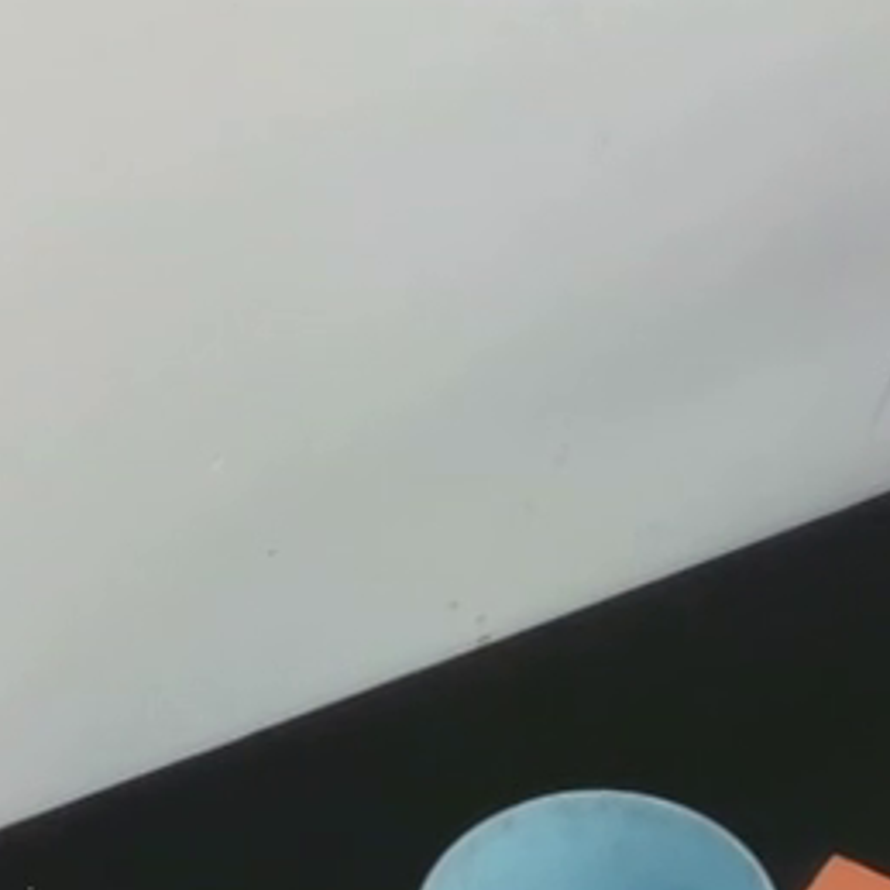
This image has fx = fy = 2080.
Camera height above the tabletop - 44.4 centimeters
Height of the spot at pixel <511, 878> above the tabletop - 10.4 centimeters
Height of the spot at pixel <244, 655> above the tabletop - 3.1 centimeters
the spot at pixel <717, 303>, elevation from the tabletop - 10.0 centimeters
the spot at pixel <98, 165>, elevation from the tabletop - 19.9 centimeters
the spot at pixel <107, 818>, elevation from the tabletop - 0.0 centimeters
